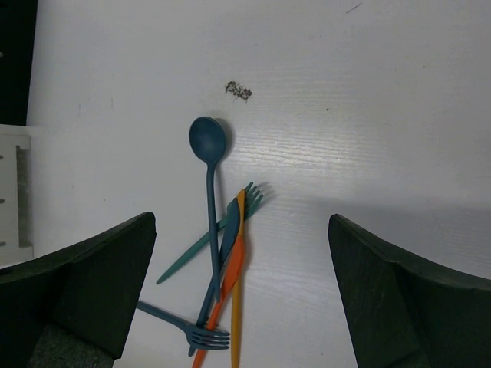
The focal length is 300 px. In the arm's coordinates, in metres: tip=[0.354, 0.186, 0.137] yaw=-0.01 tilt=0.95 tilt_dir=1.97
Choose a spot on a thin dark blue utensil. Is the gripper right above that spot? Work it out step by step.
Thin dark blue utensil: pixel (207, 134)
Spot straight below the gripper: (314, 201)
Gap right in the picture ≈ -0.099 m
Gap up in the picture ≈ 0.059 m
Picture right, in the arm's axes = (cos(yaw), sin(yaw)) = (cos(-0.01), sin(-0.01)) = (1.000, -0.010)
Picture up, in the arm's axes = (-sin(yaw), cos(yaw)) = (0.010, 1.000)
Move = gap right * picture right + gap up * picture up = -0.099 * (1.000, -0.010) + 0.059 * (0.010, 1.000) = (-0.098, 0.060) m
Goal = tip + move = (0.354, 0.186) + (-0.098, 0.060) = (0.256, 0.246) m
Distance to move = sqrt((-0.098)^2 + 0.060^2) = 0.115 m
Lined up (within 0.02 m)? 0.115 >= 0.02, so no
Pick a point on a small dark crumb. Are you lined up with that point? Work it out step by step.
Small dark crumb: pixel (232, 87)
Spot straight below the gripper: (314, 201)
Gap right in the picture ≈ -0.078 m
Gap up in the picture ≈ 0.103 m
Picture right, in the arm's axes = (cos(yaw), sin(yaw)) = (cos(-0.01), sin(-0.01)) = (1.000, -0.010)
Picture up, in the arm's axes = (-sin(yaw), cos(yaw)) = (0.010, 1.000)
Move = gap right * picture right + gap up * picture up = -0.078 * (1.000, -0.010) + 0.103 * (0.010, 1.000) = (-0.077, 0.104) m
Goal = tip + move = (0.354, 0.186) + (-0.077, 0.104) = (0.277, 0.290) m
Distance to move = sqrt((-0.077)^2 + 0.104^2) = 0.129 m
Lined up (within 0.02 m)? 0.129 >= 0.02, so no
